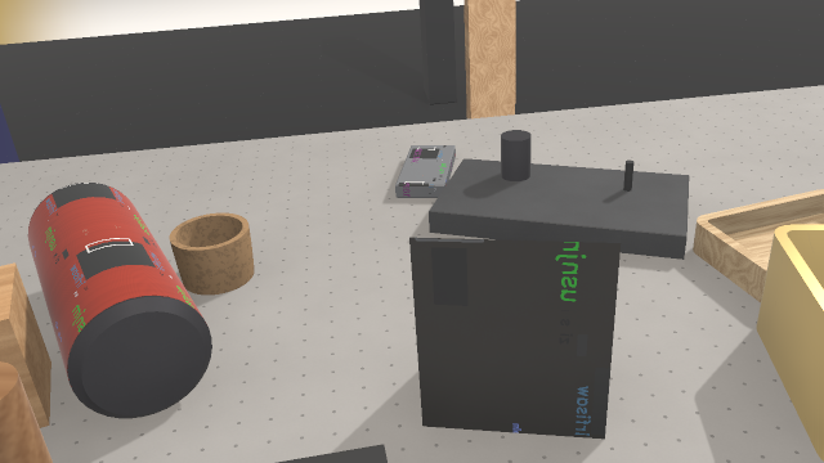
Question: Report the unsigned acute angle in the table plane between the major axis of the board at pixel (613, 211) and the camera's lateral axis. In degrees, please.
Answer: 18 deg

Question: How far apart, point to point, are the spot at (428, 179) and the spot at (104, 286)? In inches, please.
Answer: 8.6 inches

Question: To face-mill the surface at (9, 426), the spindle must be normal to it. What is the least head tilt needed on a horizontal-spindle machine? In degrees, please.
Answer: 0 deg

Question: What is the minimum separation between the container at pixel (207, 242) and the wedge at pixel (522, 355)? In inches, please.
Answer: 4.5 inches

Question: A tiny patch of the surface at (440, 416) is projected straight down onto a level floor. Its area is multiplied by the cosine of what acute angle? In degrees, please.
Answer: 90 deg

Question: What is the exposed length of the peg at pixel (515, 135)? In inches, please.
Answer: 1.0 inches

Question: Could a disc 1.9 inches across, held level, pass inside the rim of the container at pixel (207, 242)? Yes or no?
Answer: no

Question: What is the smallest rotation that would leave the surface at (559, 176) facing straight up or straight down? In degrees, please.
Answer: 0 deg

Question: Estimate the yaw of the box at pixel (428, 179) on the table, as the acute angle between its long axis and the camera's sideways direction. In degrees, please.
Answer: 81 deg

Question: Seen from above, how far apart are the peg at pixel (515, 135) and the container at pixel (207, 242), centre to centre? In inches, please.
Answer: 7.0 inches

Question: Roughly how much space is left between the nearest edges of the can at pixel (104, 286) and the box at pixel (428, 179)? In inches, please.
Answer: 5.7 inches

